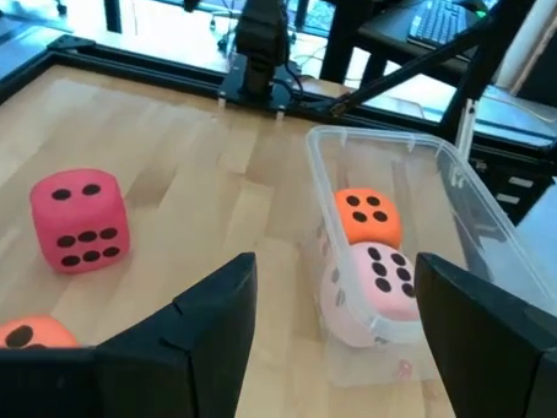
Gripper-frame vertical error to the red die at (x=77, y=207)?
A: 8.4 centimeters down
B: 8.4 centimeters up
A
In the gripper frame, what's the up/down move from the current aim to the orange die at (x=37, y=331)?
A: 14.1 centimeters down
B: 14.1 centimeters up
A
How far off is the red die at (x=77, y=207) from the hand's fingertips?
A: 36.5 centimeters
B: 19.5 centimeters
A
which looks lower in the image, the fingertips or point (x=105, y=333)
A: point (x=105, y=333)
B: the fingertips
A
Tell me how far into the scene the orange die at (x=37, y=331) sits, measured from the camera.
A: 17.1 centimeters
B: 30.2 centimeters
B
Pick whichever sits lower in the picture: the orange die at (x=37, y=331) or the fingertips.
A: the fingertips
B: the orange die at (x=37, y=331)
B
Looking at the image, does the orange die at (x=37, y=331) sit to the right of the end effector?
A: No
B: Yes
A
